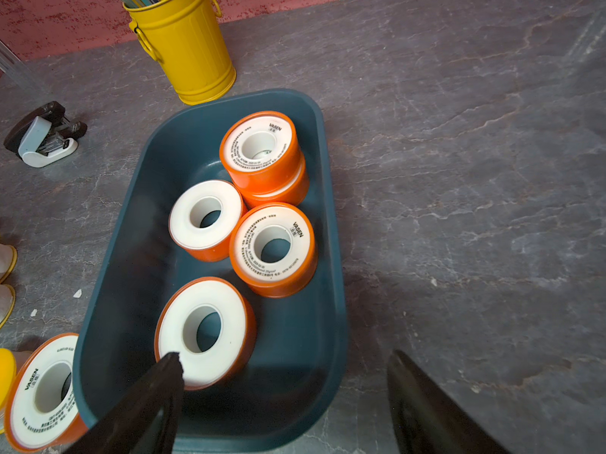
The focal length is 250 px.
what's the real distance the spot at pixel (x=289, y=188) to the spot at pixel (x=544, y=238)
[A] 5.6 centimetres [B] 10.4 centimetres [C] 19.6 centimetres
C
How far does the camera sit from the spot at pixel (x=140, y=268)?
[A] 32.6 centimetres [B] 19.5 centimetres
B
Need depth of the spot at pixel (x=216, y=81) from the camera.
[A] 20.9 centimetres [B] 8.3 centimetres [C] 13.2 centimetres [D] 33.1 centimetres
D
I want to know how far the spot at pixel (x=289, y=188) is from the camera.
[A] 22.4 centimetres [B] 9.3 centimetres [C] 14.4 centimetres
A
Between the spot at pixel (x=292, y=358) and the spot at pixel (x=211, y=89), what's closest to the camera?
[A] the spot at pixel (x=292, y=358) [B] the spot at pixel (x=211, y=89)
A
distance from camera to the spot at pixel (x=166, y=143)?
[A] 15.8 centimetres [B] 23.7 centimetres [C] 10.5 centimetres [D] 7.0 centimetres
B
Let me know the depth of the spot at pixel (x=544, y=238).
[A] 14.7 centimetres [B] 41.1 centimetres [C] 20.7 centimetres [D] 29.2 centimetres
C
